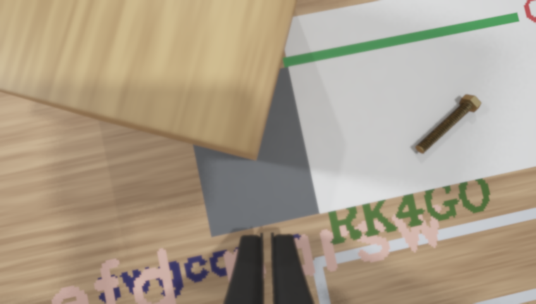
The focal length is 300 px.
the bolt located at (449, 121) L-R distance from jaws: Right 6.6 centimeters
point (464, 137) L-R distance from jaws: Right 7.5 centimeters
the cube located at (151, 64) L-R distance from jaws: Left 2.0 centimeters
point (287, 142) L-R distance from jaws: Right 0.8 centimeters
